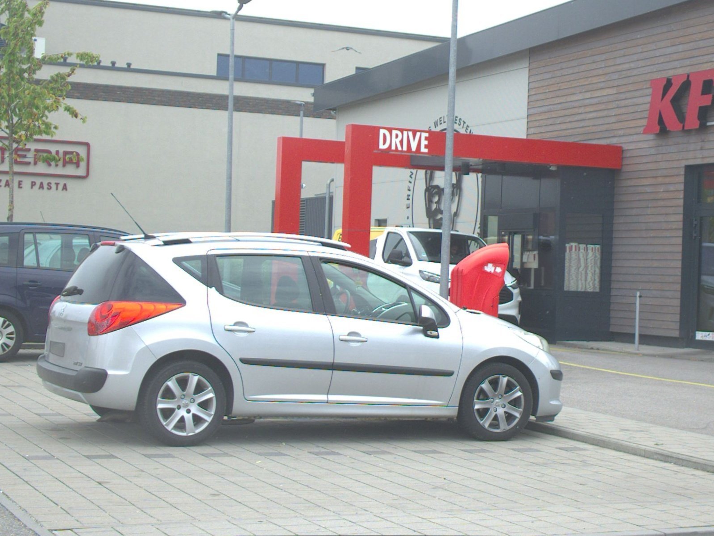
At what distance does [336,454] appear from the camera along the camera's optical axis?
10.8m

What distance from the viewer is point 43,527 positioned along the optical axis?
25.0 ft

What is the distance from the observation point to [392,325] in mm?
11337

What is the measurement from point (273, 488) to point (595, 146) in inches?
714

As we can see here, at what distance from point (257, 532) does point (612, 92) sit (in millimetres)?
21111

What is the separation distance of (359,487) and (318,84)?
41.8 meters

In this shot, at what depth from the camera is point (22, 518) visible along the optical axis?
307 inches

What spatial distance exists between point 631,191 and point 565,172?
1.24m

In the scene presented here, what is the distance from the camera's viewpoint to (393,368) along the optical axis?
11330 mm

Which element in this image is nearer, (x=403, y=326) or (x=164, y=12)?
(x=403, y=326)

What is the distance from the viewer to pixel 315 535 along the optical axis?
7589mm

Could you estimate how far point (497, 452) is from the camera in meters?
11.3

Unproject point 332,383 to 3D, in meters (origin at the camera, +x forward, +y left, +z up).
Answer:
(11.14, 0.18, -0.84)

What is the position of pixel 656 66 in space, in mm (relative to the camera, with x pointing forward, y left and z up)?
(26310, -5155, 3449)

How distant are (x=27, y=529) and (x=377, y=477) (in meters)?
2.93

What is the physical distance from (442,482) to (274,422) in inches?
70.3

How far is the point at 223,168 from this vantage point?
1939 inches

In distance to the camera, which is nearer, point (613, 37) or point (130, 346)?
point (130, 346)

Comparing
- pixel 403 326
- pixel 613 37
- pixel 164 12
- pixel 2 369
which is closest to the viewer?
pixel 403 326

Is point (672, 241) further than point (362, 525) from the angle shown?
Yes

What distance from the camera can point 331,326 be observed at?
1114cm

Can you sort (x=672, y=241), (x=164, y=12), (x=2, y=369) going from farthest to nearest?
(x=164, y=12), (x=672, y=241), (x=2, y=369)

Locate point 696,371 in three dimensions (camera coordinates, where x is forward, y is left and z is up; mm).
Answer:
(19891, -4423, -1340)
